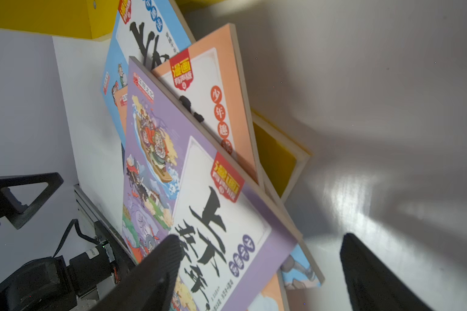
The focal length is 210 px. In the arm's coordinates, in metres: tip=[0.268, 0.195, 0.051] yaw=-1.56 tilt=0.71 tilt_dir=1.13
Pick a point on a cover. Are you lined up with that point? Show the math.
Cover: pixel (151, 34)
Where the gripper would land if it went straight down: (270, 236)
Offset right in the picture ~ -0.110 m
Offset up in the picture ~ 0.104 m
Picture right, in the arm's axes = (cos(yaw), sin(yaw)) = (cos(-1.56), sin(-1.56)) = (0.011, -1.000)
Picture up, in the arm's axes = (-sin(yaw), cos(yaw)) = (1.000, 0.011)
Move = offset right * picture right + offset up * picture up = -0.110 * (0.011, -1.000) + 0.104 * (1.000, 0.011) = (0.103, 0.111) m
Target = tip + move = (0.268, 0.195) + (0.103, 0.111) = (0.371, 0.306) m
Distance to move = sqrt(0.103**2 + 0.111**2) = 0.151 m
Lined up (within 0.02 m)? 0.151 >= 0.02, so no
